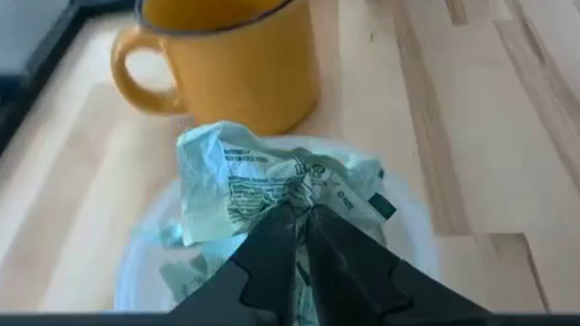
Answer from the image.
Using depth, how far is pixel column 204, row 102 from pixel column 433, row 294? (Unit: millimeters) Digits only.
229

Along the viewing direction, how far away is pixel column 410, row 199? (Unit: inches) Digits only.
9.8

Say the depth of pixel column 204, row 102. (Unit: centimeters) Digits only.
27.3

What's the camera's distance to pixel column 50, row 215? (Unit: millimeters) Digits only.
284

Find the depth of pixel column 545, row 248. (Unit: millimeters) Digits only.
219

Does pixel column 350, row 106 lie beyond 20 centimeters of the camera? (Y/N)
Y

